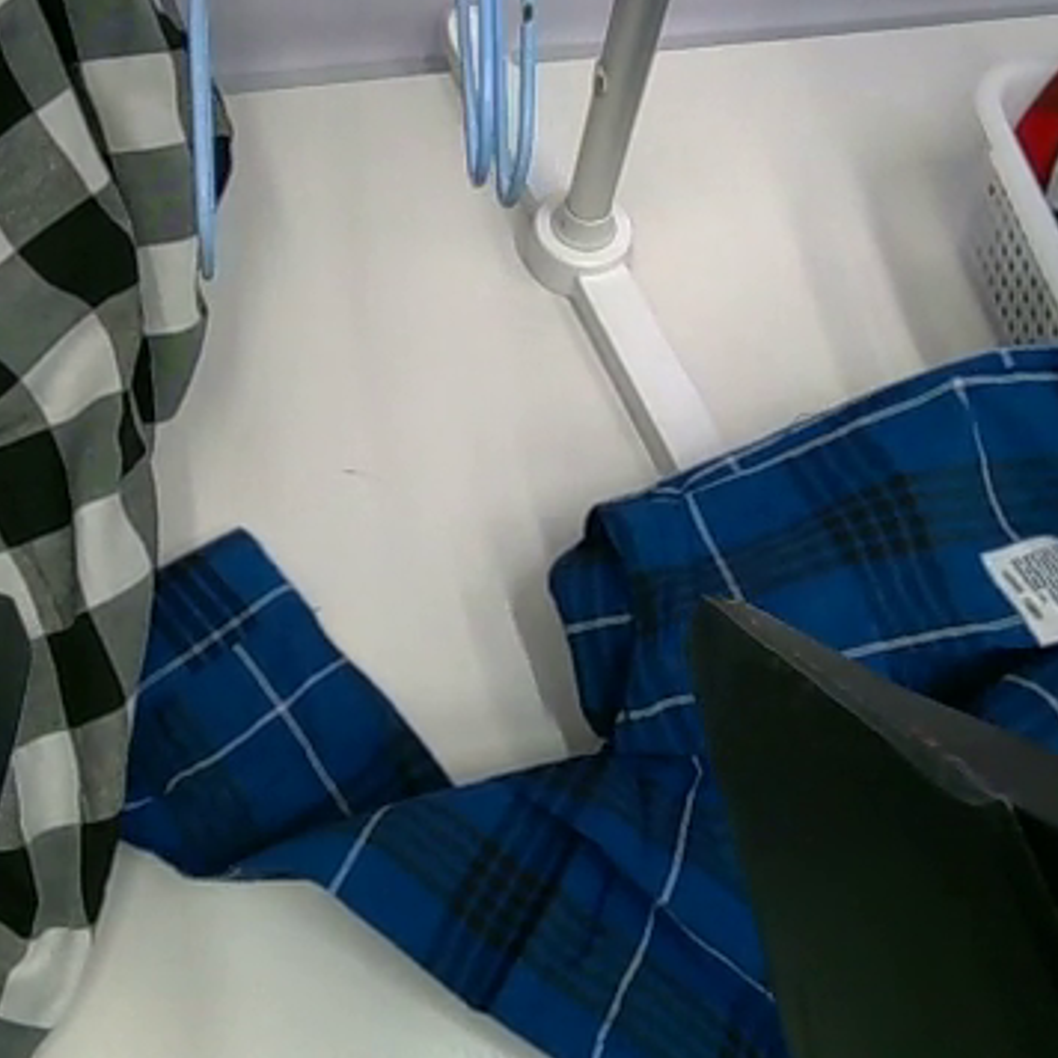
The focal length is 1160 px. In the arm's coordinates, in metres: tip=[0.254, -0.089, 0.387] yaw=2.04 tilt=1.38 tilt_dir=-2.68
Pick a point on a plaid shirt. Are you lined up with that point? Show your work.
Plaid shirt: at (566, 893)
Spot straight below the gripper: (318, 973)
Gap right in the picture: about 0.098 m
Gap up in the picture: about 0.028 m
Picture right, in the arm's axes = (cos(yaw), sin(yaw)) = (cos(2.04), sin(2.04)) = (-0.452, 0.892)
Picture up, in the arm's axes = (-sin(yaw), cos(yaw)) = (-0.892, -0.452)
Move = gap right * picture right + gap up * picture up = 0.098 * (-0.452, 0.892) + 0.028 * (-0.892, -0.452) = (-0.069, 0.075) m
New position = tip + move = (0.254, -0.089) + (-0.069, 0.075) = (0.185, -0.014) m
Distance to move = sqrt((-0.069)^2 + 0.075^2) = 0.102 m
Lined up (within 0.02 m)? 0.102 >= 0.02, so no
